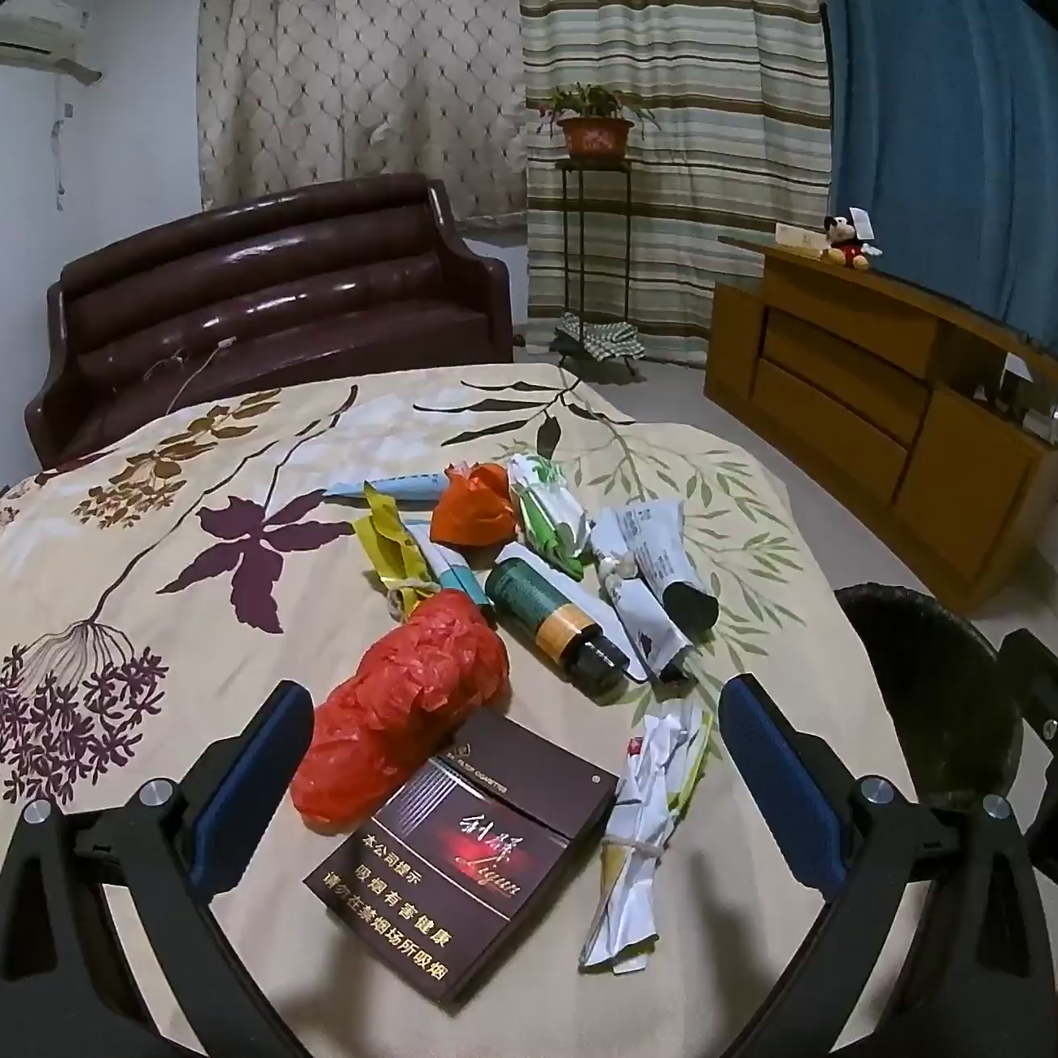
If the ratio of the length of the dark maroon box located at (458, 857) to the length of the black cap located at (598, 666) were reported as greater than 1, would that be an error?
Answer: No
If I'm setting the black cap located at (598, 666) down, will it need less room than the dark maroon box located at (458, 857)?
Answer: Yes
